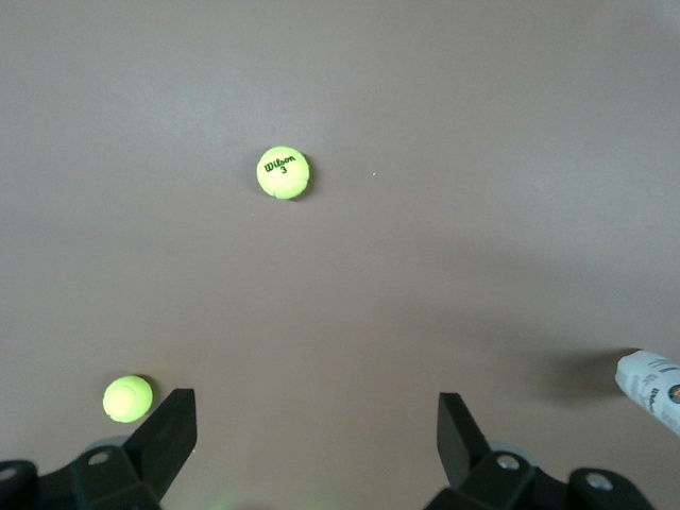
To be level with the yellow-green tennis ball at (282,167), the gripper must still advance 37 centimetres.
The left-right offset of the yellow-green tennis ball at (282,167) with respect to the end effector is 7 centimetres left.
